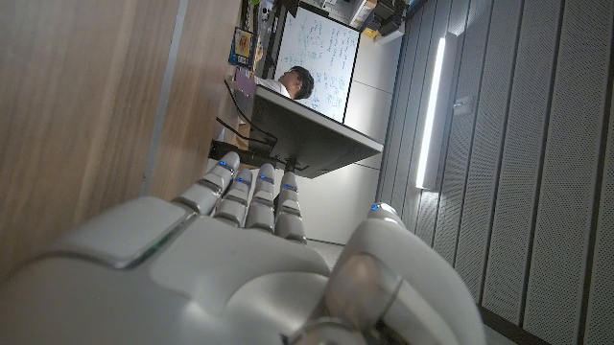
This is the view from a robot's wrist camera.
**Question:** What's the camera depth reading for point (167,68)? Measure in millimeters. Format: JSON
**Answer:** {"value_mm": 231}

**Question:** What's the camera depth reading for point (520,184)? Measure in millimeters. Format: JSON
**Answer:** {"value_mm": 1173}

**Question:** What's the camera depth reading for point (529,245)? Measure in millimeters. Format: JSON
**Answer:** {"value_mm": 1090}

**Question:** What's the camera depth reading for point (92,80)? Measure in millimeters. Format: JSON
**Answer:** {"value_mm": 139}

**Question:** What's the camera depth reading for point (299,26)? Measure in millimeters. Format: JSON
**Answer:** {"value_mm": 1998}

